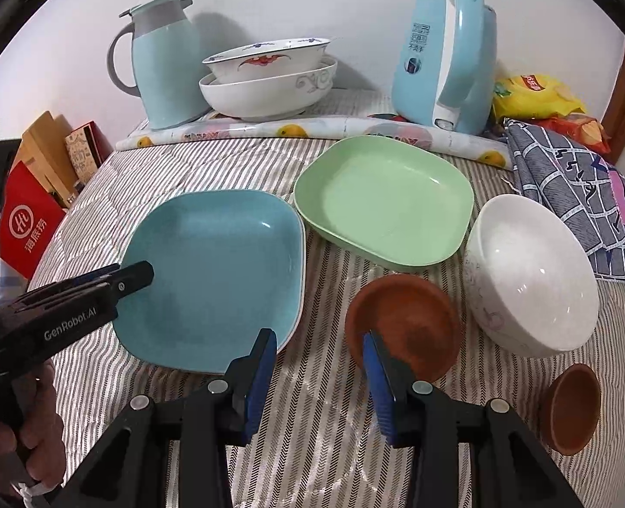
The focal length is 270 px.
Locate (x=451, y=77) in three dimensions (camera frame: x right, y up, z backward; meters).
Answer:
(0.136, 0.180, -0.196)

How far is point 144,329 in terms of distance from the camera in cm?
15.9

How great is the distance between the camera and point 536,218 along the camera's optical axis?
15.7 cm

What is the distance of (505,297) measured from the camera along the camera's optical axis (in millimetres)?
114

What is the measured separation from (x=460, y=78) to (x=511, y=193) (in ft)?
0.470

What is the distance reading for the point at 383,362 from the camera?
0.278ft

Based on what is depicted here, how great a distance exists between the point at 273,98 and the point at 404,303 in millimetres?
262

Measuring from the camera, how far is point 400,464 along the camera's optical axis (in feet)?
0.394

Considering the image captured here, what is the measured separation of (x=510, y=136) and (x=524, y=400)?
27.9cm

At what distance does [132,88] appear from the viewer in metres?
0.302

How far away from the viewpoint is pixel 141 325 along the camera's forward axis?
158 millimetres

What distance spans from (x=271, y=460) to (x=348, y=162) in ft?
0.876

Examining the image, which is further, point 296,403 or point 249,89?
point 249,89

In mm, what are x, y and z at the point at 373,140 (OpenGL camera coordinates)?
(63, 118, -253)

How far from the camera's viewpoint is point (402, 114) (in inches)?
12.43

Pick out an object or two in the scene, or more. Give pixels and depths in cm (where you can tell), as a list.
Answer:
- small brown dish (572, 412)
- white bowl (530, 277): 16.3 cm
- red box (27, 230)
- light blue jug (163, 69): 28.7 cm
- brown saucer (405, 320): 16.4 cm
- green plate (383, 200): 24.1 cm

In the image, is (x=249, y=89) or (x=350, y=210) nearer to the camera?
(x=350, y=210)

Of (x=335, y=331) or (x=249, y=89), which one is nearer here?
(x=335, y=331)
